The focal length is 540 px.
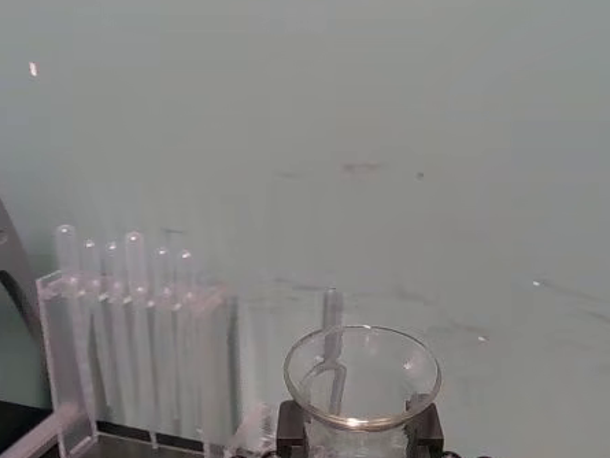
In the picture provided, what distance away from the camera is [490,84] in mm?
379

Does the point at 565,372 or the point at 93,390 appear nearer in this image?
the point at 565,372

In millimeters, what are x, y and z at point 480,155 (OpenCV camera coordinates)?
(129, -54, 393)

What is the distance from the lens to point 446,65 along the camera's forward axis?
386 millimetres

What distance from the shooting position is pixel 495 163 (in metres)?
0.391

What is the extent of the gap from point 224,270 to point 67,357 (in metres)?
0.162

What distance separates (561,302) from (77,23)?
459 mm

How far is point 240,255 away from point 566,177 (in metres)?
0.271

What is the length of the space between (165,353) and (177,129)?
21.5 cm

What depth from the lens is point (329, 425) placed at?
5.46 inches

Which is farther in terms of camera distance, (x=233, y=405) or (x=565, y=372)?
(x=233, y=405)

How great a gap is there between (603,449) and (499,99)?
0.960 ft

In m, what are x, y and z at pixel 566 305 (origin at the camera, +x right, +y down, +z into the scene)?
(0.200, 0.058, 0.399)

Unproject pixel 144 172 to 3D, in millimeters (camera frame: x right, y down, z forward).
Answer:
(-142, -50, 489)

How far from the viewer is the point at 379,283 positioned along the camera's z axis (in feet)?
1.453

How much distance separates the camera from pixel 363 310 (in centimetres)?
45.4

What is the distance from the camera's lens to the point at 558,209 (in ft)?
1.261

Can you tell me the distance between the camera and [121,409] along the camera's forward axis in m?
0.564

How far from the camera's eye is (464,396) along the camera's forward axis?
44.4 centimetres

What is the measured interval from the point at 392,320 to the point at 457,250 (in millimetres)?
82

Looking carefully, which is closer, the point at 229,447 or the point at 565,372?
the point at 565,372
